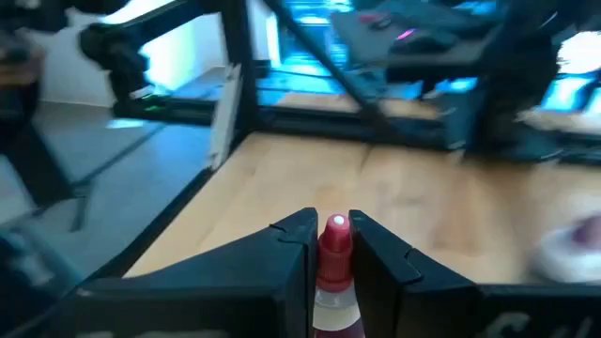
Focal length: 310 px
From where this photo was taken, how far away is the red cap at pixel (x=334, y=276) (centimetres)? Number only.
9.0

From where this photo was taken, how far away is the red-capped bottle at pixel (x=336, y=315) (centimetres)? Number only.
9.5

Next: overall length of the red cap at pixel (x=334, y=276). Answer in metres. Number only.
0.023

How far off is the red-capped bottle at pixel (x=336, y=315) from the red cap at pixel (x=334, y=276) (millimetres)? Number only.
15

